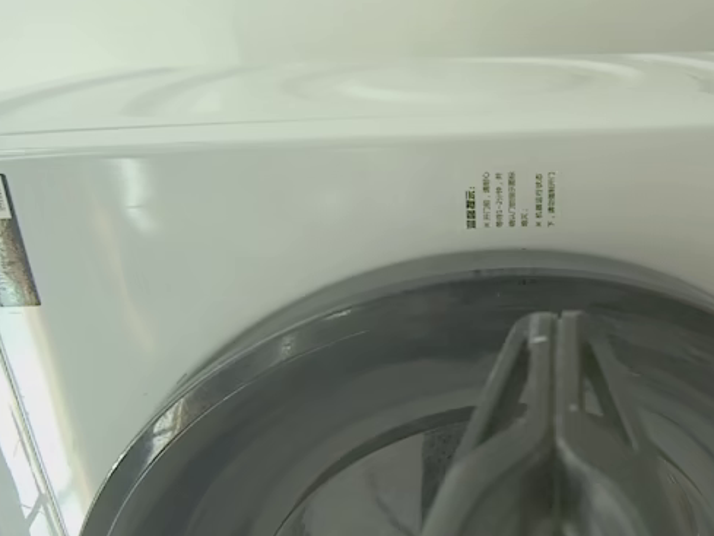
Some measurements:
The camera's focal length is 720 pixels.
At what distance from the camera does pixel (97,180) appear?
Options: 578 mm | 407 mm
407 mm
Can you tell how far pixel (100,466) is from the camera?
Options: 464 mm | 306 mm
464 mm
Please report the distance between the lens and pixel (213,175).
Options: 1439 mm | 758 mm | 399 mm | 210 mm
399 mm
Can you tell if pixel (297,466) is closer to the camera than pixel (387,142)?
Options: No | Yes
No
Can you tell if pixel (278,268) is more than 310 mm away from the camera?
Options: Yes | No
Yes
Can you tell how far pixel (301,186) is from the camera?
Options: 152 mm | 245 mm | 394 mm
394 mm
